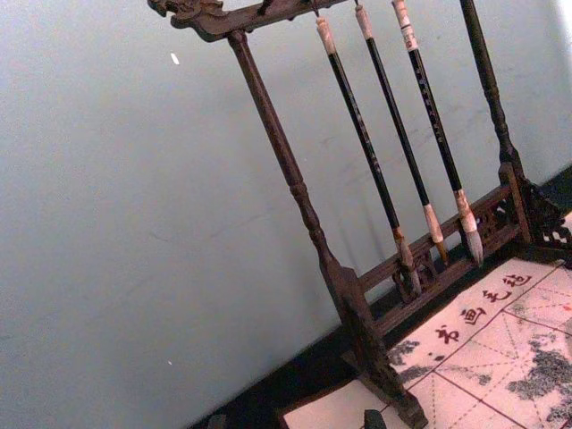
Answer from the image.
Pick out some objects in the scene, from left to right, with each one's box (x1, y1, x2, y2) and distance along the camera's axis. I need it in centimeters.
- wooden brush stand: [148, 0, 572, 428], 35.9 cm
- white calligraphy felt mat: [283, 258, 572, 429], 26.0 cm
- black calligraphy brush: [392, 0, 484, 265], 32.0 cm

